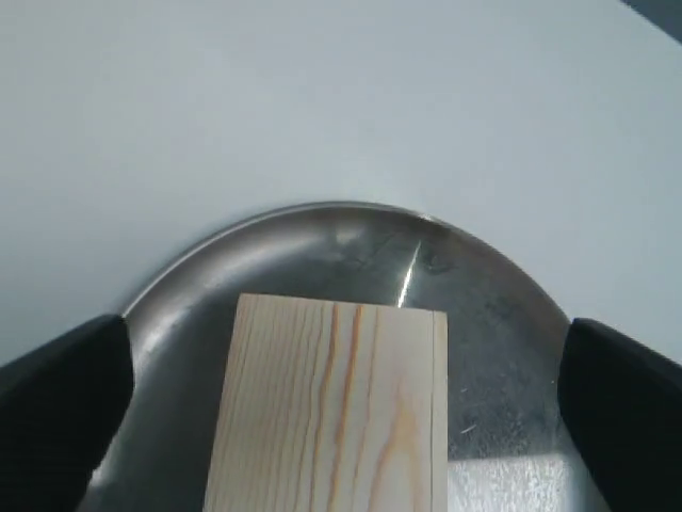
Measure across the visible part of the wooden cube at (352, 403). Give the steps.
Real size ≈ 7.6 cm
Edge pixels: (222, 403), (447, 403)
Size in pixels = 447 - 222 = 225 px
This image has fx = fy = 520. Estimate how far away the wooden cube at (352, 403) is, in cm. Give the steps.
Distance from the camera = focal length × real size / size in pixels = 520 × 7.6 / 225 = 17.6 cm
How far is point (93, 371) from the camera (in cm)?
9.1
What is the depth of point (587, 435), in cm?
8.7
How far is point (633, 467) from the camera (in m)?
0.074
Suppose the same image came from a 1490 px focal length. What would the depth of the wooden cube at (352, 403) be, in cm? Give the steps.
Distance from the camera = focal length × real size / size in pixels = 1490 × 7.6 / 225 = 50.3 cm
